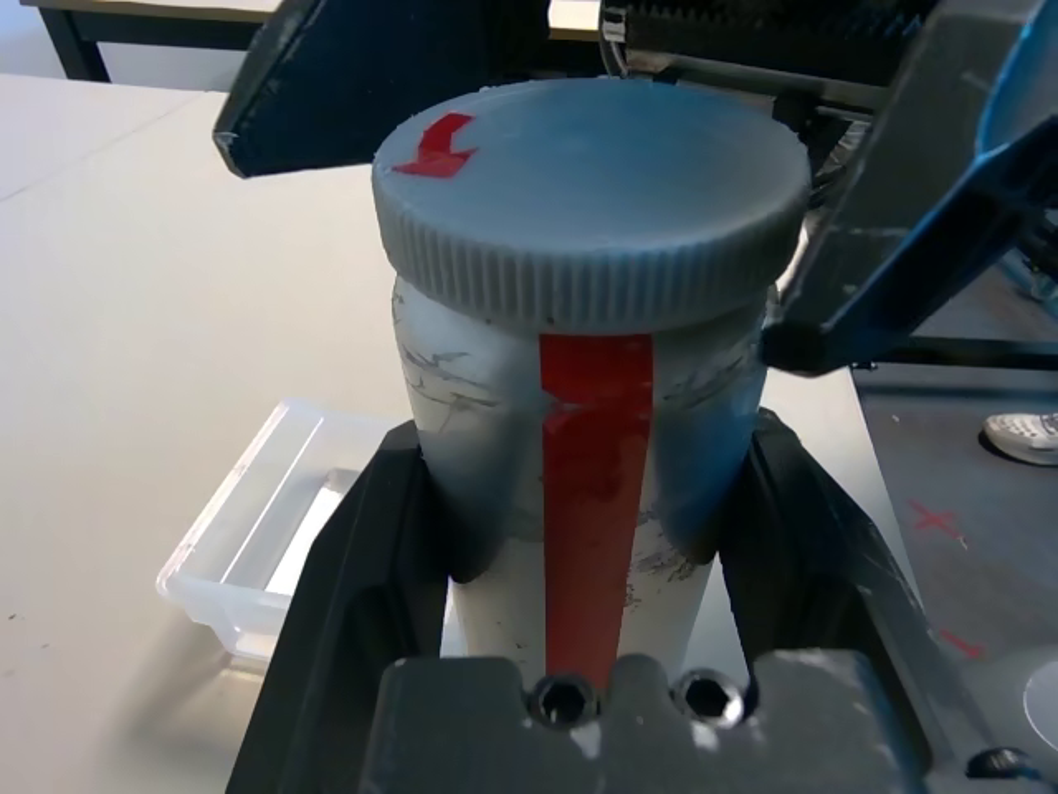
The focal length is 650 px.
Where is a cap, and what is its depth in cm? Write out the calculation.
Position in the image: (549, 205)
Edges: (376, 206), (804, 206)
Size in the image = 804 − 376 = 428 px
Real size ≈ 4.7 cm
Depth = focal length × real size / size in the image = 650 × 4.7 / 428 = 7.1 cm
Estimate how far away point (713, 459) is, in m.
0.087
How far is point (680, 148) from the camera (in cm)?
7.8
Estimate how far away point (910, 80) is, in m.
0.064
